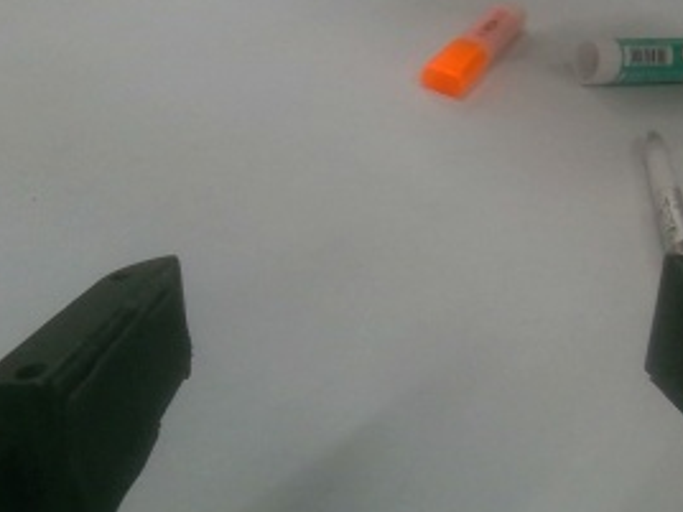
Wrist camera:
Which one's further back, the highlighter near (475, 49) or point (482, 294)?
the highlighter near (475, 49)
